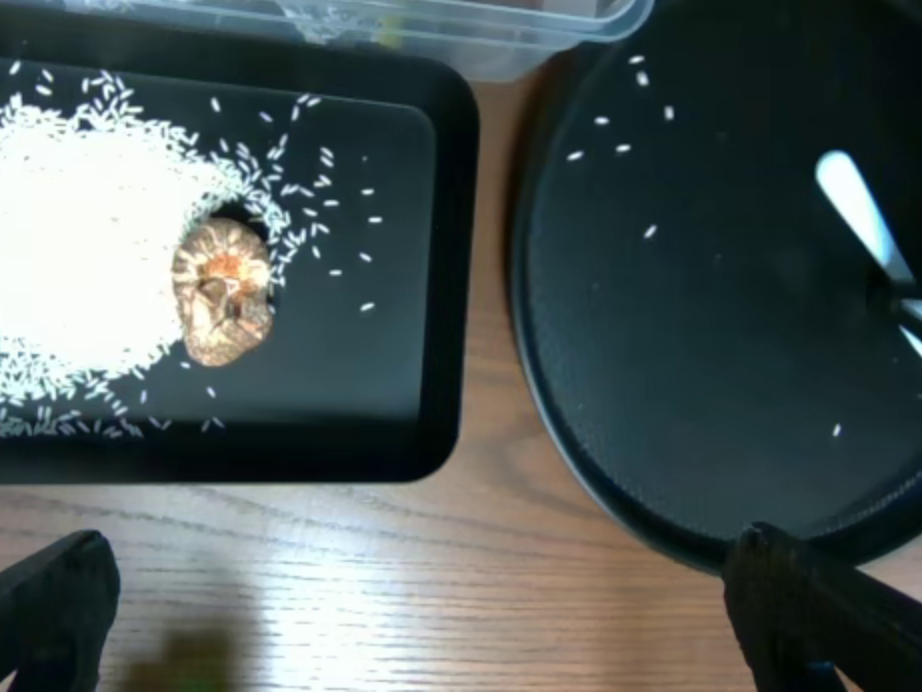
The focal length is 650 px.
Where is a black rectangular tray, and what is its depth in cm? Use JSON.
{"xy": [377, 423], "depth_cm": 32.8}
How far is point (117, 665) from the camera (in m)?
0.311
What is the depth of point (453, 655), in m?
0.349
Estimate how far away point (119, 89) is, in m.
0.286
